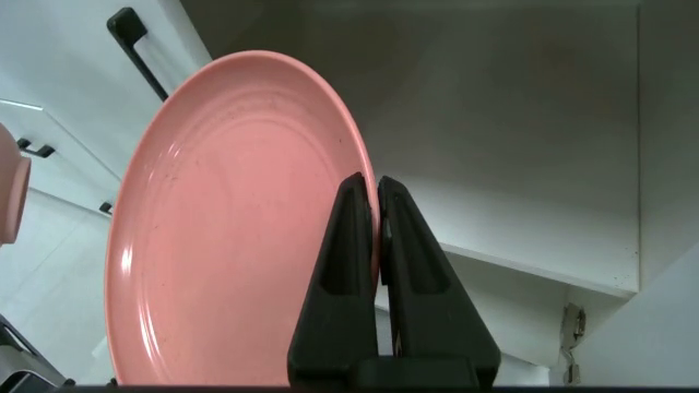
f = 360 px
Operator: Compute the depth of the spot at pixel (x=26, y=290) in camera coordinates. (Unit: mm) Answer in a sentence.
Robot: The spot at pixel (x=26, y=290) has a depth from the camera of 1057 mm.
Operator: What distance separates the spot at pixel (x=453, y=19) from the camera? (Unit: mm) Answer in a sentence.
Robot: Relative to the camera, the spot at pixel (x=453, y=19) sits at a depth of 573 mm.
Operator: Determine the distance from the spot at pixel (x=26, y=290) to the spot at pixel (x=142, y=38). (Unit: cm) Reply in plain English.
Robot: Straight-line distance, the spot at pixel (x=26, y=290) to the spot at pixel (x=142, y=38): 119.0 cm.
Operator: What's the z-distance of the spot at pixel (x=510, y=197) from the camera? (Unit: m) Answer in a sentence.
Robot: From the viewpoint of this photo, the spot at pixel (x=510, y=197) is 0.385 m away.
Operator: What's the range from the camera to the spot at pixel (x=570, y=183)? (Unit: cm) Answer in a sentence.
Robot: The camera is separated from the spot at pixel (x=570, y=183) by 37.5 cm.
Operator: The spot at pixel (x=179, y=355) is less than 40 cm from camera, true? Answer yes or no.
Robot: Yes
